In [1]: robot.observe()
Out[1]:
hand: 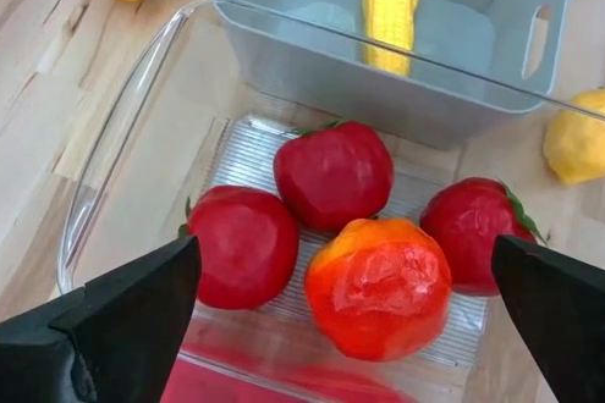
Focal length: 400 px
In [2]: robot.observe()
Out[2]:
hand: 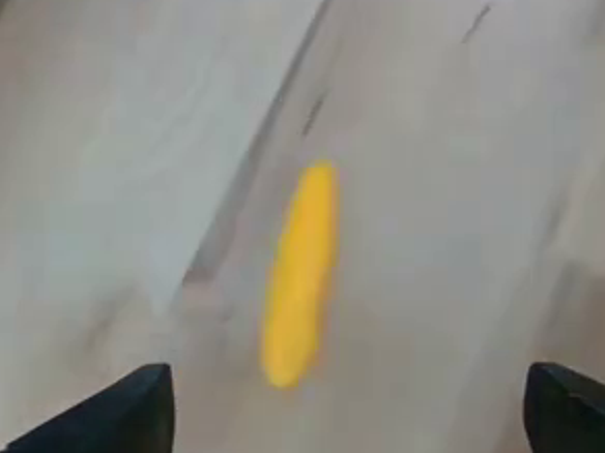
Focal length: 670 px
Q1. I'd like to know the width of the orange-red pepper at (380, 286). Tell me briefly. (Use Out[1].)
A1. Approximately 72 millimeters.

